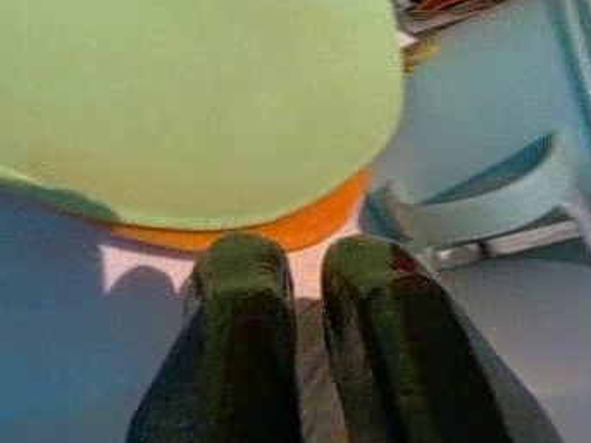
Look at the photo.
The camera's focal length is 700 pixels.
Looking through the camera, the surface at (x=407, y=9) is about 0.298 m away.
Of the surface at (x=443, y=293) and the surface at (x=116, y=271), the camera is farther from the surface at (x=116, y=271).
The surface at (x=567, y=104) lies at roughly 0.205 m from the camera.
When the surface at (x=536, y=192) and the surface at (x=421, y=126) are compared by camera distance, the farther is the surface at (x=421, y=126).
